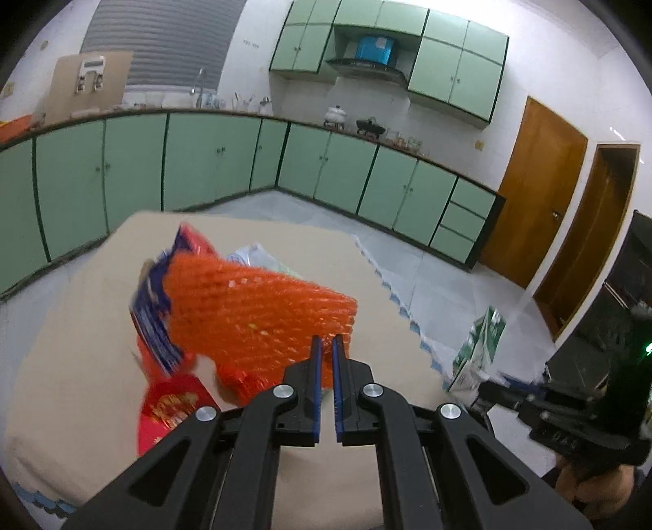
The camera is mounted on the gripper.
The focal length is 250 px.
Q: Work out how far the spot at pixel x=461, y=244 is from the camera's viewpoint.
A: Around 1.96 m
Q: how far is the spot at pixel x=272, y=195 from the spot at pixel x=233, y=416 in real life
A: Around 2.50 m
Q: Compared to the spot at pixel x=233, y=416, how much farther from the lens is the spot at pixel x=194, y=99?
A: Around 1.42 m
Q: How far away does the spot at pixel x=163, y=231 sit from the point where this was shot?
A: Around 0.42 m
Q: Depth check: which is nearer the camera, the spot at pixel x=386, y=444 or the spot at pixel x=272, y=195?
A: The spot at pixel x=386, y=444
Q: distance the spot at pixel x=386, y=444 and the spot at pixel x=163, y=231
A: Around 0.52 m
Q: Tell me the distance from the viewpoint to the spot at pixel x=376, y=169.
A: Around 2.02 m
